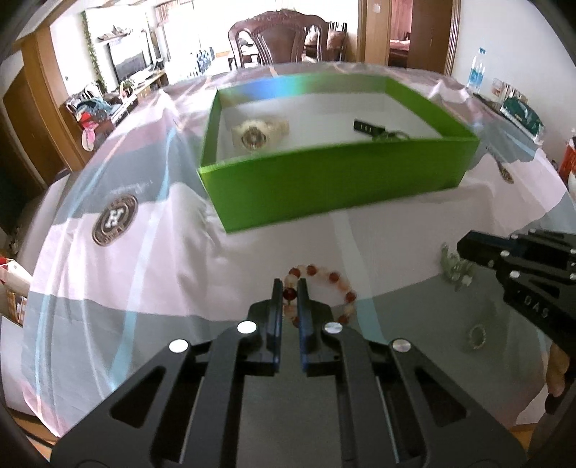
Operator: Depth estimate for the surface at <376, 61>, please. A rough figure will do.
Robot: Its depth is about 1.66m.
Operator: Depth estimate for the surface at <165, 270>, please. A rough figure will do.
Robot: Its depth is about 0.18m.
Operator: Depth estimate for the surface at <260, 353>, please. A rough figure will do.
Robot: Its depth is about 0.07m.
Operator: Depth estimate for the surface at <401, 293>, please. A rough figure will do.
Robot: Its depth is about 0.15m.
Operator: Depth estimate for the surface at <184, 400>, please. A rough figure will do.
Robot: Its depth is about 0.05m.
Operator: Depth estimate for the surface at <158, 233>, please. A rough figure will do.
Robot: Its depth is about 0.20m.
